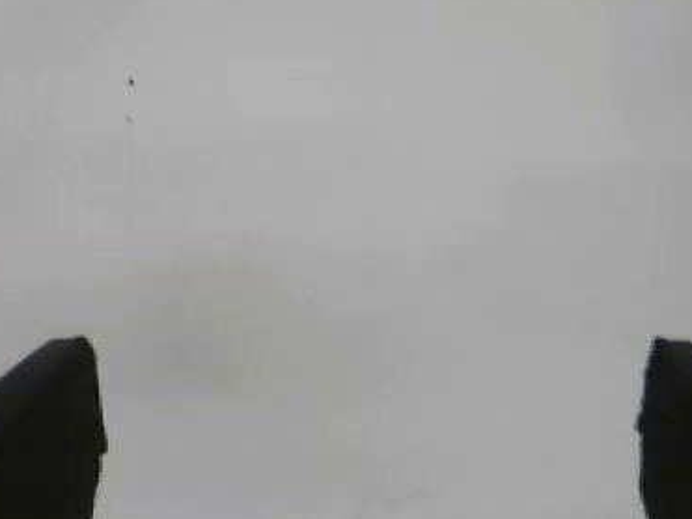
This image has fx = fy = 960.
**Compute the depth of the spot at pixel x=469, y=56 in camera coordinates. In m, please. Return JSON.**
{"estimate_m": 0.409}

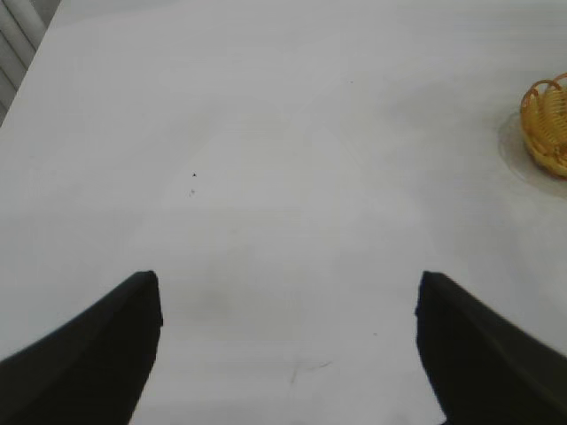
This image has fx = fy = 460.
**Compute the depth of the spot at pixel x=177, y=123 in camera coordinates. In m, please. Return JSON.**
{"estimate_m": 0.459}

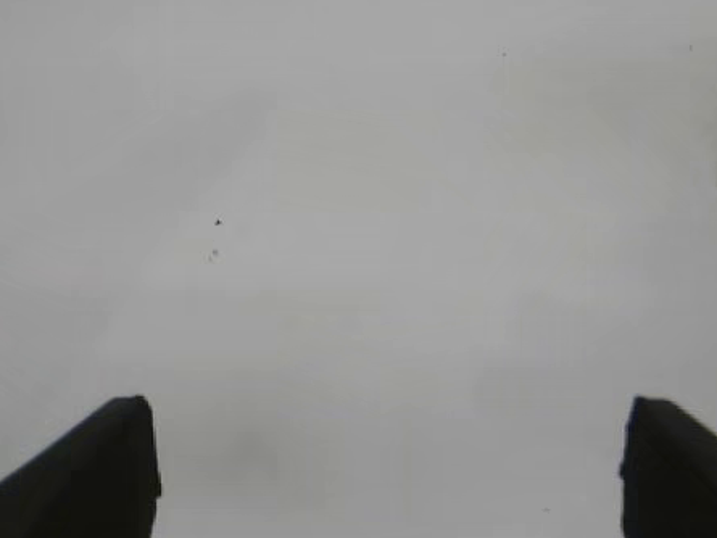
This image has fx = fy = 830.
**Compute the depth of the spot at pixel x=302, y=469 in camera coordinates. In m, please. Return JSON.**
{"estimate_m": 0.351}

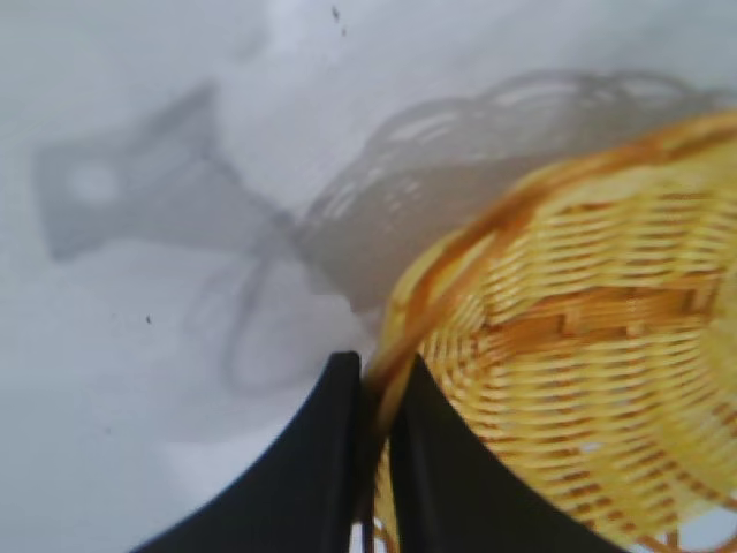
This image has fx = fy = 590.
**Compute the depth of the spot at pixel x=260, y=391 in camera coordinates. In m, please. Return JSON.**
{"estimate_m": 0.165}

